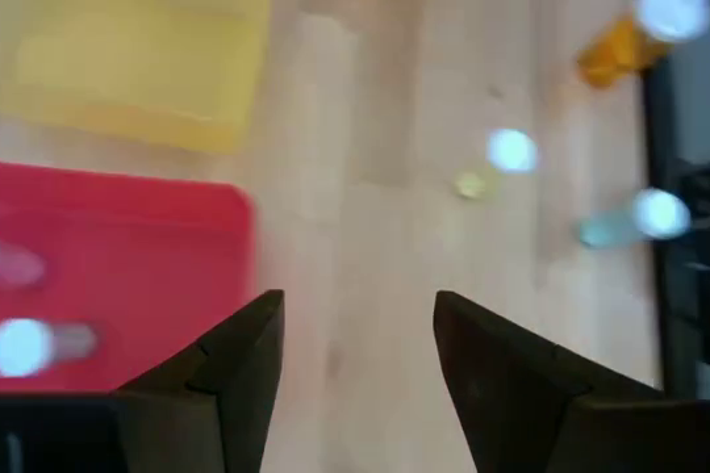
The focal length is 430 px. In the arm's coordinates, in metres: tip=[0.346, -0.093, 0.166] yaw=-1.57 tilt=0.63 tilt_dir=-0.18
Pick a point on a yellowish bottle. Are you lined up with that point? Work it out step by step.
Yellowish bottle: at (663, 24)
Spot straight below the gripper: (301, 340)
Offset right in the picture ≈ 0.230 m
Offset up in the picture ≈ 0.202 m
Picture right, in the arm's axes = (cos(yaw), sin(yaw)) = (cos(-1.57), sin(-1.57)) = (0.001, -1.000)
Picture up, in the arm's axes = (-sin(yaw), cos(yaw)) = (1.000, 0.001)
Move = offset right * picture right + offset up * picture up = 0.230 * (0.001, -1.000) + 0.202 * (1.000, 0.001) = (0.202, -0.230) m
Goal = tip + move = (0.346, -0.093) + (0.202, -0.230) = (0.548, -0.323) m
Distance to move = sqrt(0.202^2 + (-0.230)^2) = 0.306 m
Lined up (within 0.02 m)? 0.306 >= 0.02, so no
